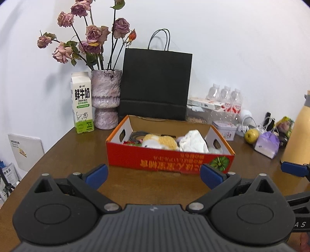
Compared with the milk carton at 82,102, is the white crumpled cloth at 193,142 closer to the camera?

yes

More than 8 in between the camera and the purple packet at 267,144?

yes

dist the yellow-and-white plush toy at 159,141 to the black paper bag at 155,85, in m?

0.227 m

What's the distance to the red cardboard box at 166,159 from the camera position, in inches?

13.2 in

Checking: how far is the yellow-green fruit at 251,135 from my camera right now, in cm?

52.5 cm

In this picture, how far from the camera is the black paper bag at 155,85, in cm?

51.2 cm

